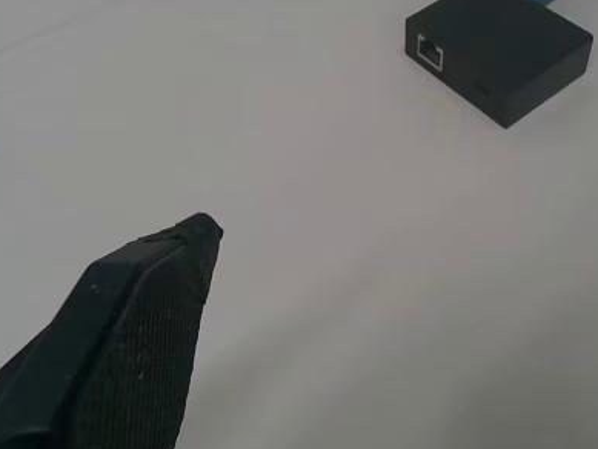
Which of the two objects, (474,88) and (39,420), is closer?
(39,420)

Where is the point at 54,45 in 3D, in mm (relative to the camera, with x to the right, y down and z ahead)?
(-106, -78, 272)

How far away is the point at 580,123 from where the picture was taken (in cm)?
20.5

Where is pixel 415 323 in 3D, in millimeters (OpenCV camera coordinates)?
(33, 28, 171)

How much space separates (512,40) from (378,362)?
129mm

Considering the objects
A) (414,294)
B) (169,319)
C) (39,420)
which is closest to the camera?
(39,420)

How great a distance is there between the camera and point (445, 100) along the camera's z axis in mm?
222

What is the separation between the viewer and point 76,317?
0.232 feet

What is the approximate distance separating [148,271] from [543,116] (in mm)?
176

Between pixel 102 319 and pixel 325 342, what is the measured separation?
11.0 cm

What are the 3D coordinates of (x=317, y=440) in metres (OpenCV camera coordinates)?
(0.005, 0.053, 0.152)

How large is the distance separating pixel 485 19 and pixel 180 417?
0.629 feet

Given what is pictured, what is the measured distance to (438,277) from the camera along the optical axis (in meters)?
0.179

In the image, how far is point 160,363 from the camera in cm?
8.0

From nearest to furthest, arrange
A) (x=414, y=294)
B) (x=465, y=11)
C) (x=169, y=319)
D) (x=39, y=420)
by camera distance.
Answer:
(x=39, y=420), (x=169, y=319), (x=414, y=294), (x=465, y=11)

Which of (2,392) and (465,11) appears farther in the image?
(465,11)

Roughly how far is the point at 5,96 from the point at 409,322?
0.626ft

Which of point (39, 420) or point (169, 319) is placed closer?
point (39, 420)

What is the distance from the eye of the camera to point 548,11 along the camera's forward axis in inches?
8.66

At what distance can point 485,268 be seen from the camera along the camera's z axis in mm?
177

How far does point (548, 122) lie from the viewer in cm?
20.8

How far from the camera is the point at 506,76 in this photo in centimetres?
20.6
